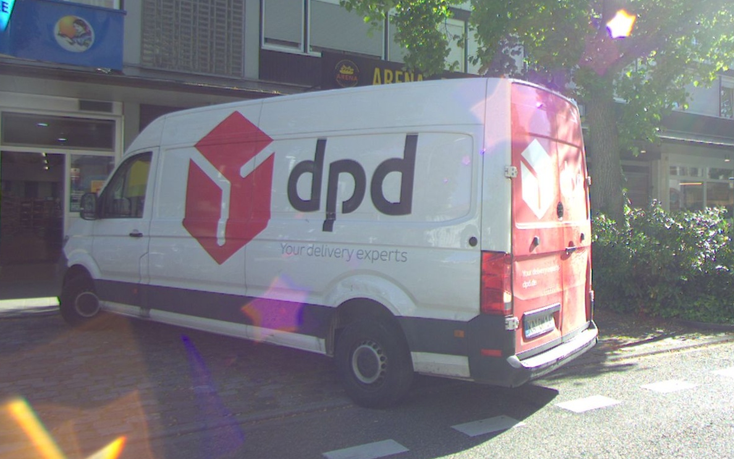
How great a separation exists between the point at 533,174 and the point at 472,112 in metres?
0.68

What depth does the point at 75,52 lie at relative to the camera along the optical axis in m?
10.7

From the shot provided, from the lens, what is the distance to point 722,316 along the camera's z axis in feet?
25.7

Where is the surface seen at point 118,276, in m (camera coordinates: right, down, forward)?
(-2.76, 0.49, 7.13)

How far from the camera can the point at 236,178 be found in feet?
19.3

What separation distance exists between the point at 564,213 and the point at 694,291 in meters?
4.64

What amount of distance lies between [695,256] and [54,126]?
1228 centimetres

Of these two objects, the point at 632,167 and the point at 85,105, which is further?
the point at 632,167

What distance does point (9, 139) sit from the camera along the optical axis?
12.5m

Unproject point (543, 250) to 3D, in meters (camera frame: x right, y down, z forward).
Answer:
(1.40, 0.16, 4.71)

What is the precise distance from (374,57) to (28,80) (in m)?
6.78

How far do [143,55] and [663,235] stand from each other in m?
10.8

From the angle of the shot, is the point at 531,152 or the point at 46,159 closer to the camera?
the point at 531,152

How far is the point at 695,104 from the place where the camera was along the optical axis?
21523 millimetres

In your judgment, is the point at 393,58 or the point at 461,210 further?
the point at 393,58

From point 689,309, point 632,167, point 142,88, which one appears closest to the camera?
point 689,309

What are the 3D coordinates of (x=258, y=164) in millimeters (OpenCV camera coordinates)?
(-996, -587, 5734)

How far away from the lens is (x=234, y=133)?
595 centimetres

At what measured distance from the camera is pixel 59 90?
12528 millimetres

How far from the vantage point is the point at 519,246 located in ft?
14.4

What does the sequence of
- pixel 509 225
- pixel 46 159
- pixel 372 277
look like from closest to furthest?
pixel 509 225 → pixel 372 277 → pixel 46 159

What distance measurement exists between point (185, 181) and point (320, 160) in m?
1.83

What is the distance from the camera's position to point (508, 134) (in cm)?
431
